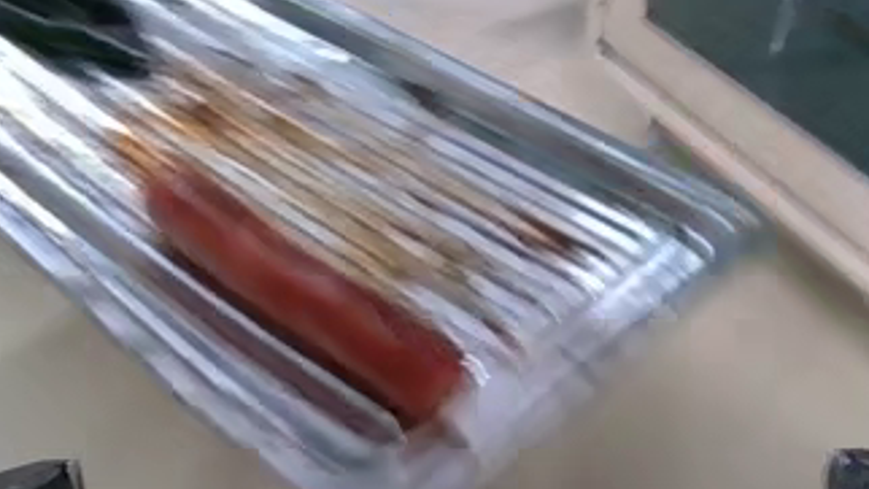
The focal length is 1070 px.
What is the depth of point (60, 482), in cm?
9.8
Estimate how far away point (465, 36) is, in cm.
47.5
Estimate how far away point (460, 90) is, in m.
0.266
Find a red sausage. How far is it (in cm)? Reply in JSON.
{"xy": [368, 339], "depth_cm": 18.7}
